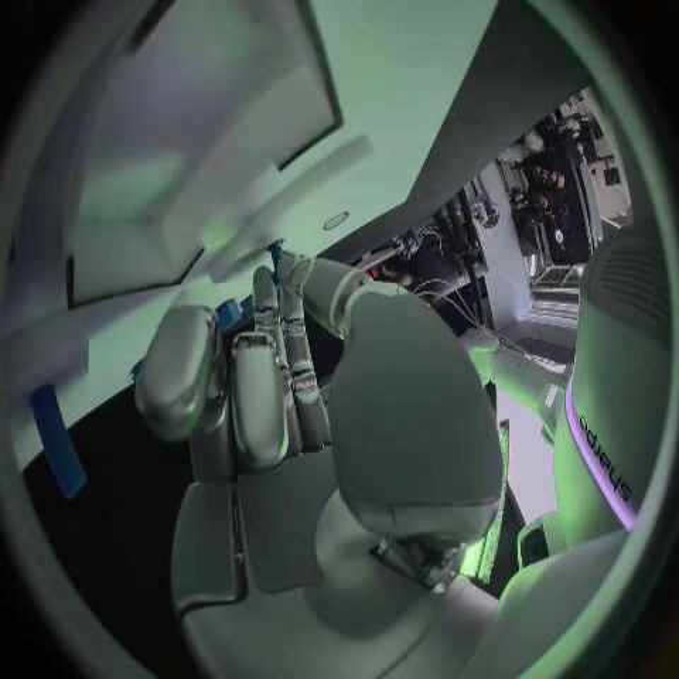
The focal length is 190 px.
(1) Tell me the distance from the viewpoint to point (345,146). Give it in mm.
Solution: Around 69 millimetres.
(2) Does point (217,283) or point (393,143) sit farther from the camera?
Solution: Point (217,283).
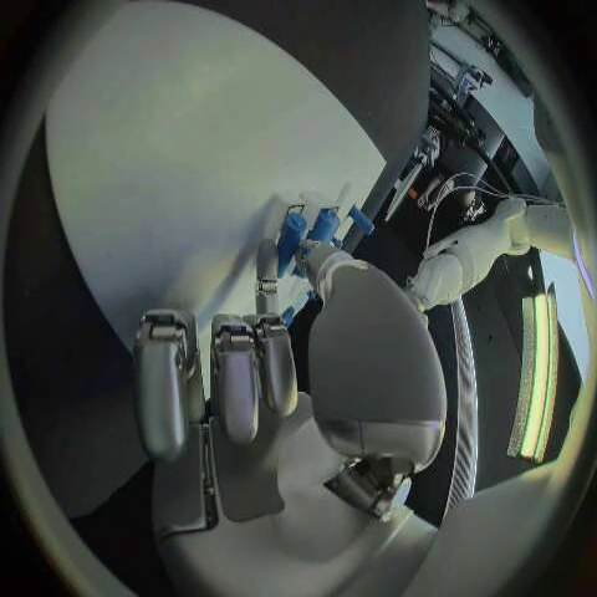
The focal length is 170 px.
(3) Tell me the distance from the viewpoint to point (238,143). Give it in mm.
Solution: Around 65 millimetres.
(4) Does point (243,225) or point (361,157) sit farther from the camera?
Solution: Point (361,157).
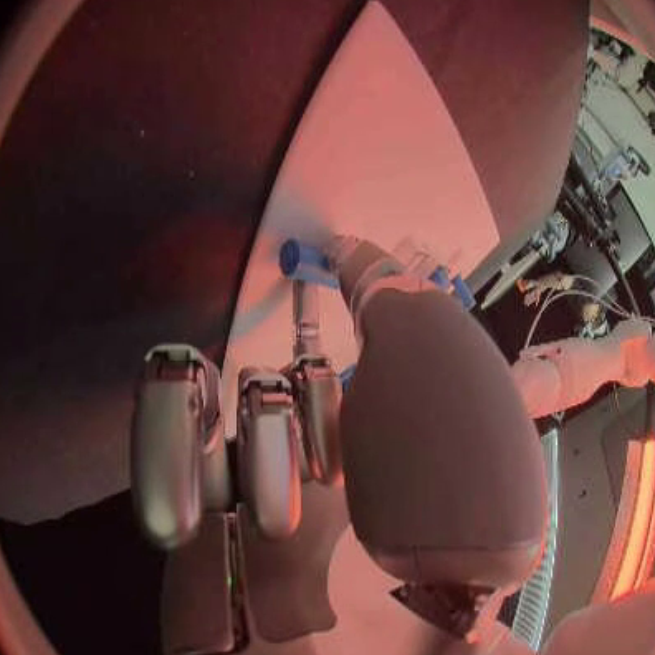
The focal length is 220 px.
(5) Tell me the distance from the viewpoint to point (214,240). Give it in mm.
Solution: Around 92 millimetres.
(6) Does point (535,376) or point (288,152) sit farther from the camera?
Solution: Point (535,376).
